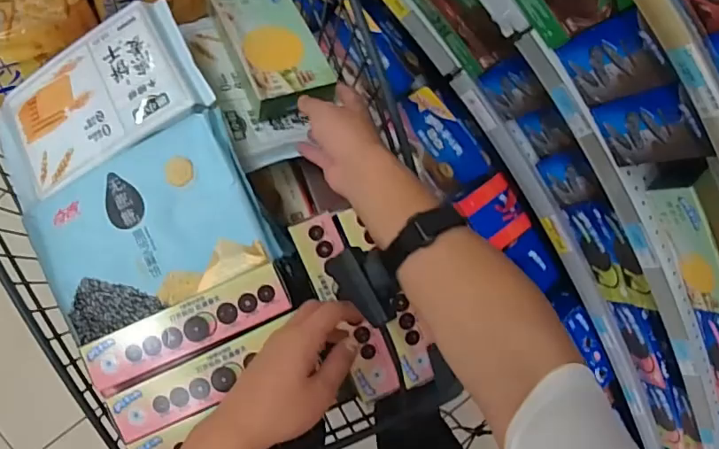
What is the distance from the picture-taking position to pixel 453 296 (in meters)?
0.40

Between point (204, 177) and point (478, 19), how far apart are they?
1.924 ft

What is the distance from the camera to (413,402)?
59.2 cm

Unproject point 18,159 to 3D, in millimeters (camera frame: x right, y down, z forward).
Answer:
(-397, -91, 554)

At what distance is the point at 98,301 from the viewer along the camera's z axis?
20.72 inches

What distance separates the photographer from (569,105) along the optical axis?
753 millimetres

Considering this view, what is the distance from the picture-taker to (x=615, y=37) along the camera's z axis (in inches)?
23.79

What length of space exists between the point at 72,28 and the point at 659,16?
2.205ft

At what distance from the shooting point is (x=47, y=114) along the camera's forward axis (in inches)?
21.56

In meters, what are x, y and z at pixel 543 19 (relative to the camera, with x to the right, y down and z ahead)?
(0.264, -0.283, 0.685)

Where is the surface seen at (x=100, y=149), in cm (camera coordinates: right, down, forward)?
(-27.7, -8.8, 54.2)

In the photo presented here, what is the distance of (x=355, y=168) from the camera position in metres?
0.47

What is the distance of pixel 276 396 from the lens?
1.265ft

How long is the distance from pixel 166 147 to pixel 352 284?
25.4 cm

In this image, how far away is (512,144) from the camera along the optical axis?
997 millimetres
